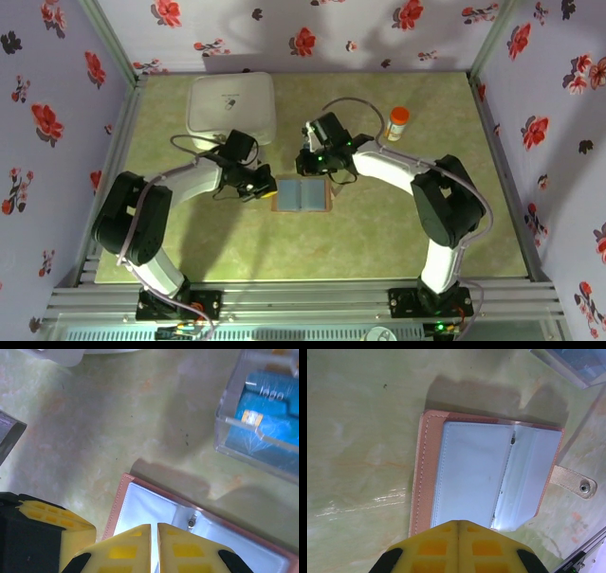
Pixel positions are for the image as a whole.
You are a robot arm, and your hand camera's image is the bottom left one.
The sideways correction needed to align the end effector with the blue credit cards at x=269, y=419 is 6.7 cm to the right.
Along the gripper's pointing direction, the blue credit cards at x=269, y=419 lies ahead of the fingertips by 3.6 cm.
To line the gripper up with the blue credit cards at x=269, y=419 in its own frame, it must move 5.0 cm up.
